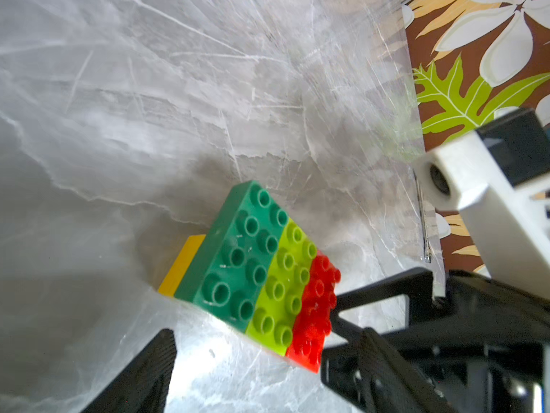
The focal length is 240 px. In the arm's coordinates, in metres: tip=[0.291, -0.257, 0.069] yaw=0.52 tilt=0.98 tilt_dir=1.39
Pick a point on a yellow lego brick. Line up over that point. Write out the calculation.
Yellow lego brick: pixel (173, 279)
Spot straight below the gripper: (235, 333)
Error right in the picture ~ -0.019 m
Error up in the picture ~ 0.021 m
Picture right, in the arm's axes = (cos(yaw), sin(yaw)) = (cos(0.52), sin(0.52)) = (0.868, 0.497)
Picture up, in the arm's axes = (-sin(yaw), cos(yaw)) = (-0.497, 0.868)
Move = error right * picture right + error up * picture up = -0.019 * (0.868, 0.497) + 0.021 * (-0.497, 0.868) = (-0.027, 0.009) m
Goal = tip + move = (0.291, -0.257) + (-0.027, 0.009) = (0.264, -0.248) m
Length of the move = sqrt((-0.027)**2 + 0.009**2) = 0.028 m
Lined up already (within 0.02 m)? 0.028 >= 0.02, so no
